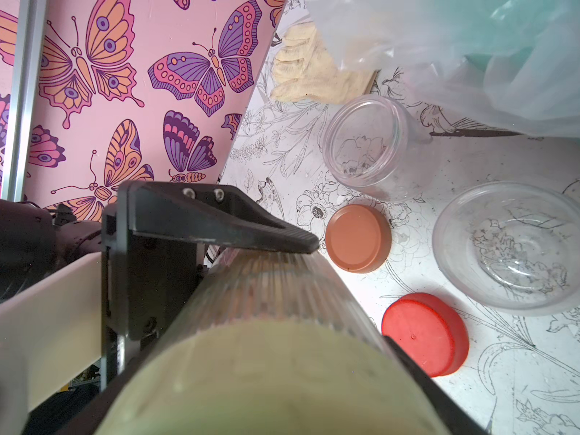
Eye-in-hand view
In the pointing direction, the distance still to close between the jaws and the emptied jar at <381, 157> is 0.144 metres.
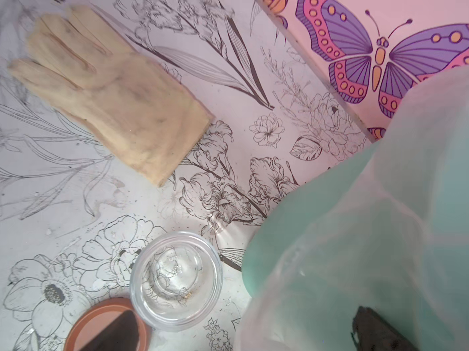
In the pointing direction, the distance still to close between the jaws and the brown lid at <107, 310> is 0.105 metres.
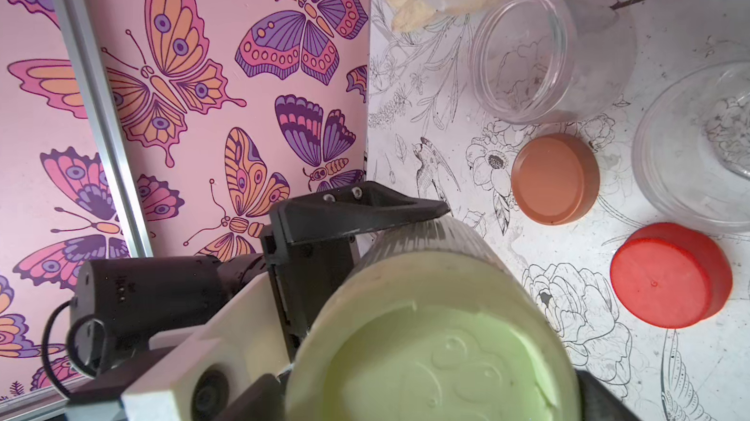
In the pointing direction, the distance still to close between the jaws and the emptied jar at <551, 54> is 0.155 metres.
